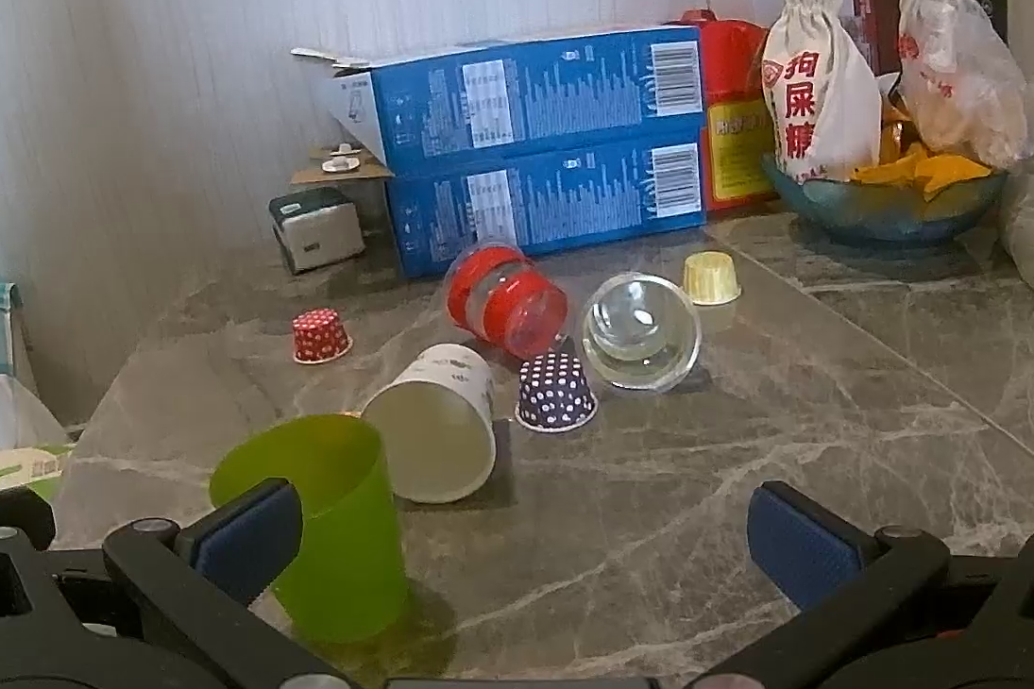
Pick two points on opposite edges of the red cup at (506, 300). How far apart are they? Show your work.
Real size ≈ 8.9 cm
Opposite edges: (453, 265), (557, 335)
Size in the image = √((557 - 453)² + (335 - 265)²) = 125 px
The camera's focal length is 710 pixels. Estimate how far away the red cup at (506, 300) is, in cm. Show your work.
Depth = focal length × real size / size in the image = 710 × 8.9 / 125 = 50.6 cm
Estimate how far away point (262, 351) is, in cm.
57.7
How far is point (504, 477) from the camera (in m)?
0.374
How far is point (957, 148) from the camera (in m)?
0.511
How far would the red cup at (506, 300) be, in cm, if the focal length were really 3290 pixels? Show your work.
Depth = focal length × real size / size in the image = 3290 × 8.9 / 125 = 234.2 cm
